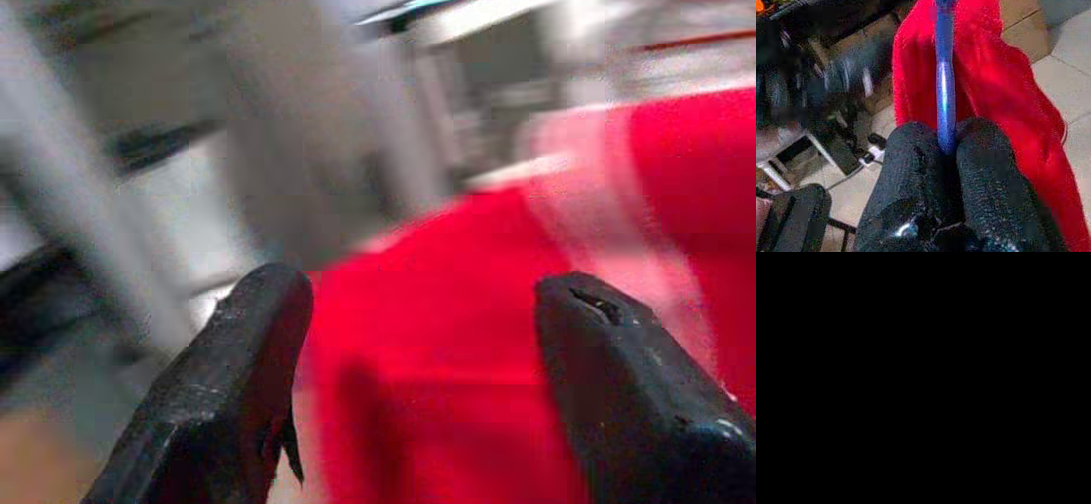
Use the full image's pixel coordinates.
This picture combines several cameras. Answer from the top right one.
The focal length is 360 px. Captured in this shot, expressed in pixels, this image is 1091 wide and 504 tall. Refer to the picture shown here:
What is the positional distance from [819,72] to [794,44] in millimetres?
23

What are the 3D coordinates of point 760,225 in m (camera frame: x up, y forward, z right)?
(-0.238, 0.880, -0.392)

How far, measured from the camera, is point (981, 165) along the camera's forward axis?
2.81 inches

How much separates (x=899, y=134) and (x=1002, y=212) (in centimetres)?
3.3

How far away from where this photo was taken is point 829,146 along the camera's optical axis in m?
1.459

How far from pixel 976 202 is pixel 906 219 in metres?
0.013

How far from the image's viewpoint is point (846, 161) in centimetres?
149.4

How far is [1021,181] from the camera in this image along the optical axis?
0.068 m

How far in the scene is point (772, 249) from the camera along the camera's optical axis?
2.822 ft

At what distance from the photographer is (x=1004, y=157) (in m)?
0.072

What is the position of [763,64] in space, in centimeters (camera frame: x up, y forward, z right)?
(3.2, 18.2, -8.2)

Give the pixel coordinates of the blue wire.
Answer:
(945, 25)

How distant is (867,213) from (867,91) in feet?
0.408

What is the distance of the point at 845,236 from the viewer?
3.566 ft

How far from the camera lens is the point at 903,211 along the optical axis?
2.47 inches
